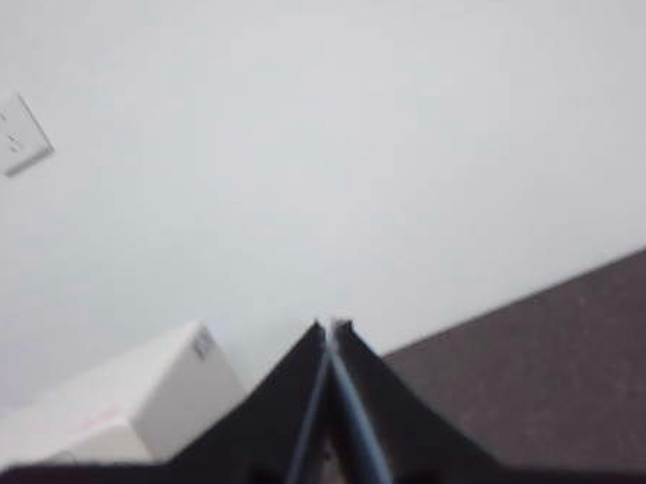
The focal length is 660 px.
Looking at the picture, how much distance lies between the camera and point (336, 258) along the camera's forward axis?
0.92 meters

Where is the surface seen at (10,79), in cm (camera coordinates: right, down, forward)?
(-42.1, -22.0, 89.2)

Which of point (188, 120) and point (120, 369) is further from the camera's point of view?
point (188, 120)

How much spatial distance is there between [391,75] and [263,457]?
789 millimetres

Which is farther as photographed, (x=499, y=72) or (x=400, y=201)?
(x=400, y=201)

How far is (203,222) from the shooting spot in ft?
3.04

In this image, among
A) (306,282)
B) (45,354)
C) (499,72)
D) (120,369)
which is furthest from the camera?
(45,354)

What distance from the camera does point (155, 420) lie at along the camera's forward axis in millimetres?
605

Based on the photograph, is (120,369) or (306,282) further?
(306,282)

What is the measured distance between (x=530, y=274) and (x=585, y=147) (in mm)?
186

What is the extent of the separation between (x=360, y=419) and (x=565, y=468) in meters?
0.53

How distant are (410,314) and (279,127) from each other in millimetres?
321

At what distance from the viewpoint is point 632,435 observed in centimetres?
55.5

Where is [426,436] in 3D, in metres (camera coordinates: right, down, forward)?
(0.014, 0.026, 0.088)

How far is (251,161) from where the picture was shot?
889 millimetres

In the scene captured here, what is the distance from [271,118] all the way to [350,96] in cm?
10.9

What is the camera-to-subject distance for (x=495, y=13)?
0.78 m

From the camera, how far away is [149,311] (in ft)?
3.22

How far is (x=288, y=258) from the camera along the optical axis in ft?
3.05

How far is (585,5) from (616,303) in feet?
1.16

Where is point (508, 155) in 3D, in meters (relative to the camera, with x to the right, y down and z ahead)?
(0.240, -0.113, 0.844)

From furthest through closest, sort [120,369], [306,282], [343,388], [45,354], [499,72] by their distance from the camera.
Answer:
[45,354], [306,282], [499,72], [120,369], [343,388]

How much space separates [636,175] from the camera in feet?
2.71
